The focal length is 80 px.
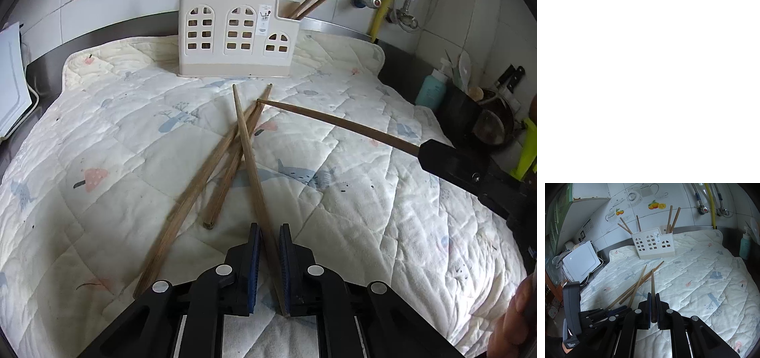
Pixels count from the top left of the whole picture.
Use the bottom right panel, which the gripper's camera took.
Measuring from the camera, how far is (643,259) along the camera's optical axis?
41.9 centimetres

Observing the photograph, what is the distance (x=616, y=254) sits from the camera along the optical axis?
1.861 ft

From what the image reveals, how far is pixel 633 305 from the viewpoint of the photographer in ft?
0.669

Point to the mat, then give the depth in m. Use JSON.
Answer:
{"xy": [631, 278], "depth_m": 0.309}

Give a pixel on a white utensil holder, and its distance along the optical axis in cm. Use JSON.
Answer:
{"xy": [653, 244], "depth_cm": 35.5}

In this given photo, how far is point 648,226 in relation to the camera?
0.435 m

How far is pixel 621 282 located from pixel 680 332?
289mm

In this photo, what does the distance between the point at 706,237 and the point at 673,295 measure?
1.233ft

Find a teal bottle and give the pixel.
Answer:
(745, 247)

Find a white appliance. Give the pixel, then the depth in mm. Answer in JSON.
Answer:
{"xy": [581, 262], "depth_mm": 454}

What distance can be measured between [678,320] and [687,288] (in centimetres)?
14.9

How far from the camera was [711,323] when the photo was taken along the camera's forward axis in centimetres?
10.6

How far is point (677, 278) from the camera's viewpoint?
239 mm

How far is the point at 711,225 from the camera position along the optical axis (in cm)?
31.3

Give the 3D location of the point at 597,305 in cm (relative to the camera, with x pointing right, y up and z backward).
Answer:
(-19.3, -11.1, -23.2)

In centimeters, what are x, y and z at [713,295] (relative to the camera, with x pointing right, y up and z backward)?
(14.5, -4.8, -15.2)

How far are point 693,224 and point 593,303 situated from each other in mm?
607

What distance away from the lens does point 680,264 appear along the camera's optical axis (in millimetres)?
293

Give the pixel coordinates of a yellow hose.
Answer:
(711, 203)

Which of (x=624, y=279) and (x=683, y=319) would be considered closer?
(x=683, y=319)

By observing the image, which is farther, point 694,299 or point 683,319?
point 694,299

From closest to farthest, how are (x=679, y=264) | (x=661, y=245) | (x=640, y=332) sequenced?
(x=640, y=332), (x=679, y=264), (x=661, y=245)
